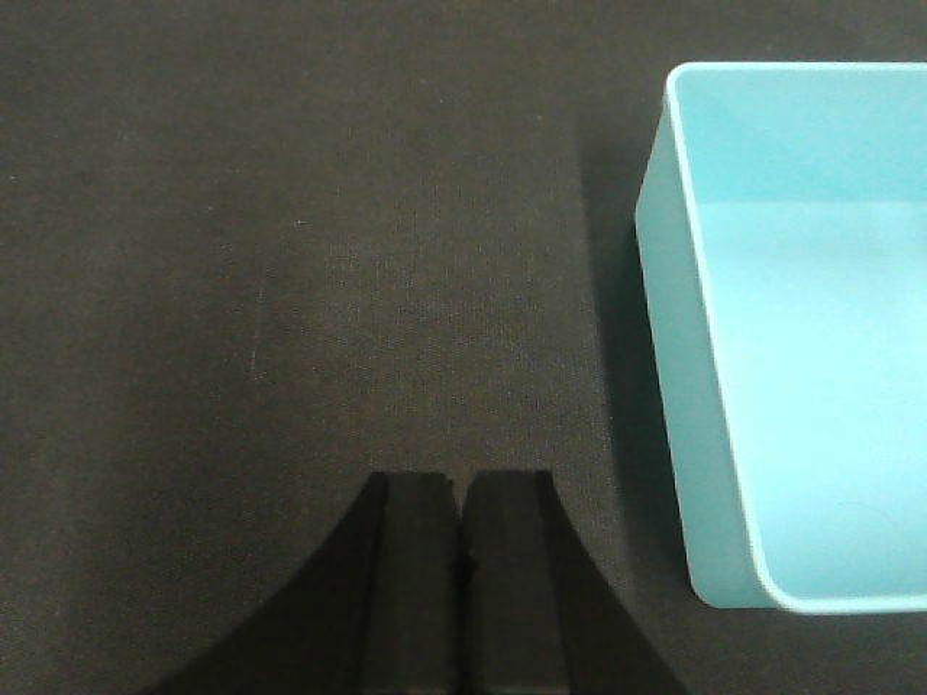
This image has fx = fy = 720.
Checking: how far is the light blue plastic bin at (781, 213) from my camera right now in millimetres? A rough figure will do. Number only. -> 420
